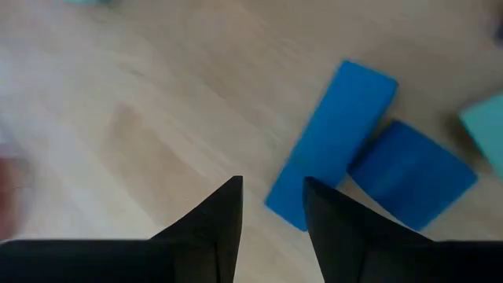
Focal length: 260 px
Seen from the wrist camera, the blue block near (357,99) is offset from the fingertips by 3.1 cm right.
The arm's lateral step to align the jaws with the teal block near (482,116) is 6.5 cm right.
